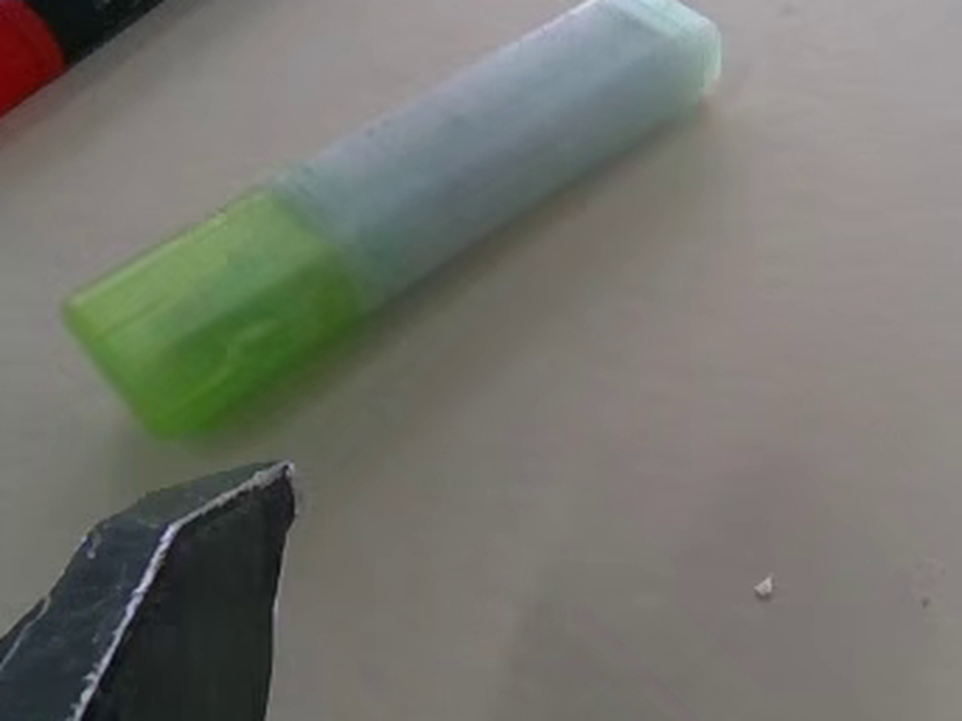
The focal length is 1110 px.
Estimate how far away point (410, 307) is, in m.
0.173
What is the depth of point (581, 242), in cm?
17.9
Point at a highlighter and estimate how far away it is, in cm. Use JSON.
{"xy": [253, 293], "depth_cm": 15.8}
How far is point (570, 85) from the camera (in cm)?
18.0
